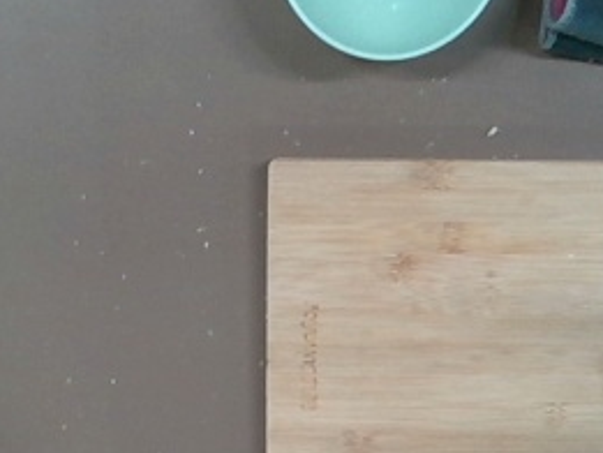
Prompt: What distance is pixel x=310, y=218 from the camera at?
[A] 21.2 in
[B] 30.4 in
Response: A

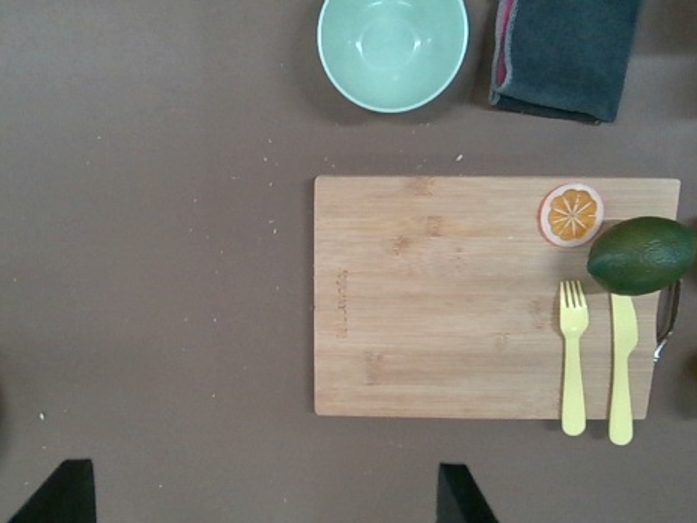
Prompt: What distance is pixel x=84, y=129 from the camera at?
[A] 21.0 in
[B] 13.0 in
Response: A

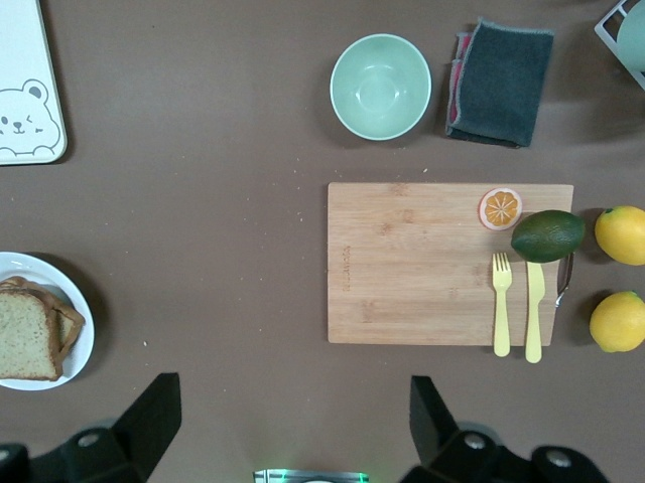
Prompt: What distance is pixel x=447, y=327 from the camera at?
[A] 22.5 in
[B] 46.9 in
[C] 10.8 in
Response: A

